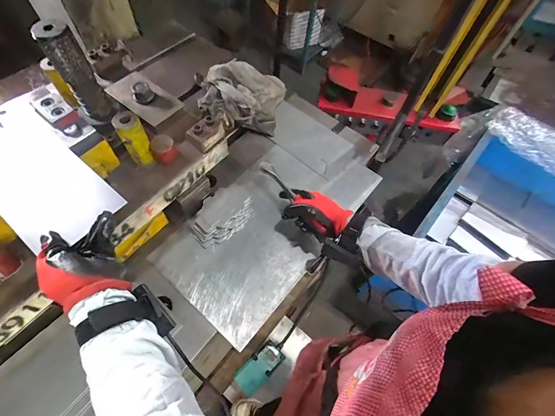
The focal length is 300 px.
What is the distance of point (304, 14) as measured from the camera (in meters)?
1.996

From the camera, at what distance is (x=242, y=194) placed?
63.8 cm

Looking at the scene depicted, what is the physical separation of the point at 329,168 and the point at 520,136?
1.126 metres

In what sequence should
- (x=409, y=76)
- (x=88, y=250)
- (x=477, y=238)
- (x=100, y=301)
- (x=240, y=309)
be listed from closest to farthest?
1. (x=100, y=301)
2. (x=88, y=250)
3. (x=240, y=309)
4. (x=477, y=238)
5. (x=409, y=76)

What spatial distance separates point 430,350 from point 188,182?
47.9 cm

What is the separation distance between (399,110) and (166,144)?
990mm

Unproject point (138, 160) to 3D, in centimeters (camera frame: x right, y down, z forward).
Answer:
(-24.8, -8.4, 53.0)

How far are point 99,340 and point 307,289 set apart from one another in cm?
123.6

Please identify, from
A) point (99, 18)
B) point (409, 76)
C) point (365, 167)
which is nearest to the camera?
point (365, 167)

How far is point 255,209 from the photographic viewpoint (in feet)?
2.171

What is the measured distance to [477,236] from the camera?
4.702ft

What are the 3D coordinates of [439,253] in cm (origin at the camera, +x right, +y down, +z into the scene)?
(23.8, 6.6, 43.6)

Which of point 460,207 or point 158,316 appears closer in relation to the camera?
point 158,316

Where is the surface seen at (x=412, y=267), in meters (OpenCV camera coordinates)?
(0.200, 0.089, 0.440)

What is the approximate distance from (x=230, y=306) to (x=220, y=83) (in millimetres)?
558

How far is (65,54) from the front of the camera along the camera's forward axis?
16.76 inches

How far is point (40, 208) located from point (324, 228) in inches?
17.12

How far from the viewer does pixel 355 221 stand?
55.1cm

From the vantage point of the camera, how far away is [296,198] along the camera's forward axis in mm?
583

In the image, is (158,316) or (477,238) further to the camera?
(477,238)

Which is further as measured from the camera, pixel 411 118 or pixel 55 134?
pixel 411 118

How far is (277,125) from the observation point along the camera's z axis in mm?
776

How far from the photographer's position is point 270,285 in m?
0.585
